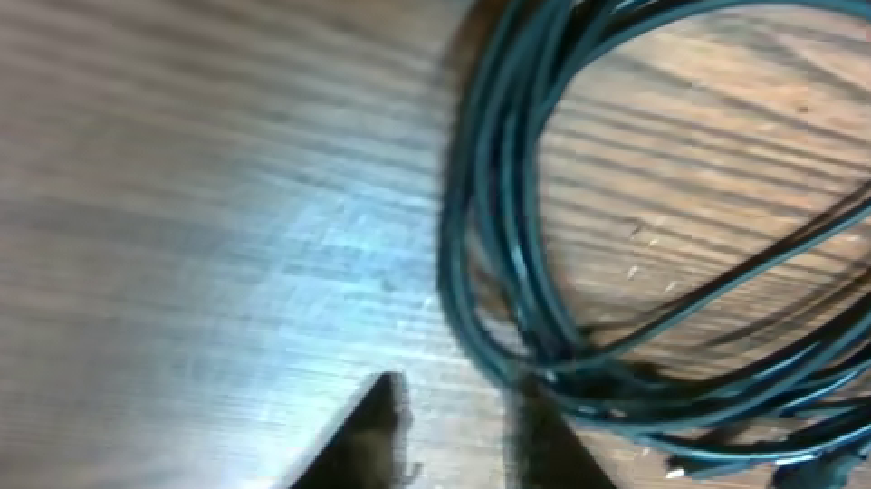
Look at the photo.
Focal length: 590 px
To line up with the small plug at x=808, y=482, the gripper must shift right.
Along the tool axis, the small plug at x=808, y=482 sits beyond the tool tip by 0.07 metres.
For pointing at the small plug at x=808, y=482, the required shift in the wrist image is down.
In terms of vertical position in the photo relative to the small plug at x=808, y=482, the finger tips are further up.
